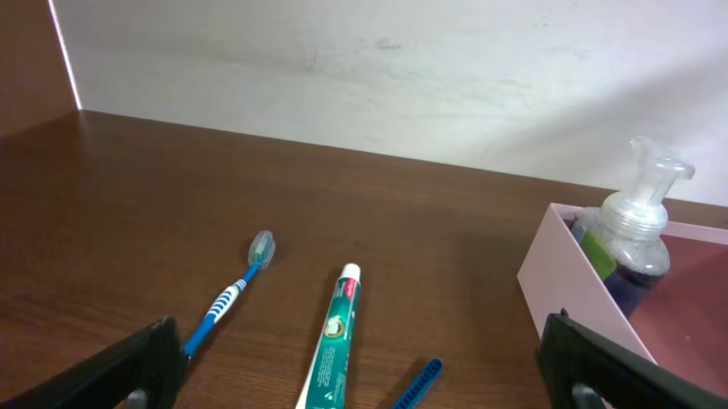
> Does the toothbrush at [262, 250] appear on the left or right relative to the tool tip?
Left.
> Quick one: lateral offset from the jaws to the teal Colgate toothpaste tube? No need to be exact. Write numbers in words.
Three centimetres left.
> The teal Colgate toothpaste tube: does the gripper go up or down in its camera picture to point straight at it?
Down.
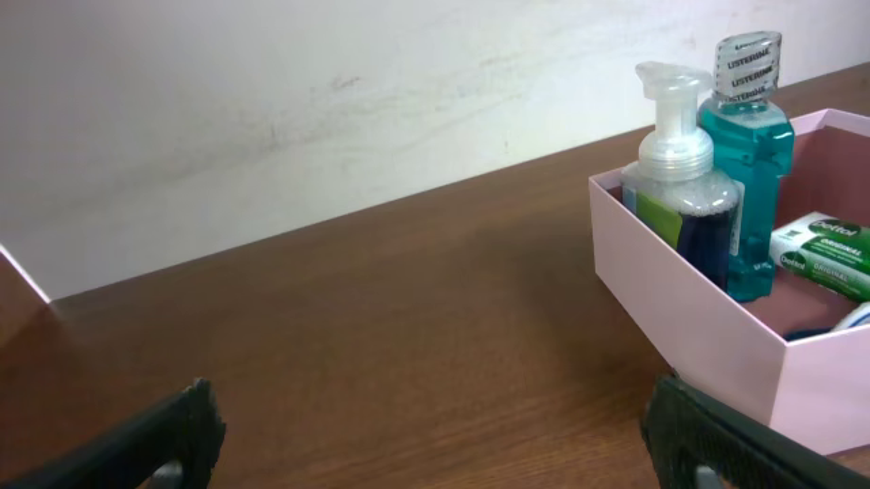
> Does the container at [795, 385] appear on the left or right relative to the tool tip?
Right.
> Quick one: lateral offset from the jaws to the teal bottle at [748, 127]? No need to be exact. Write numbers in words.
Eighteen centimetres right.
> The teal bottle: does the gripper go up or down in its camera picture to point straight at it?
Up.
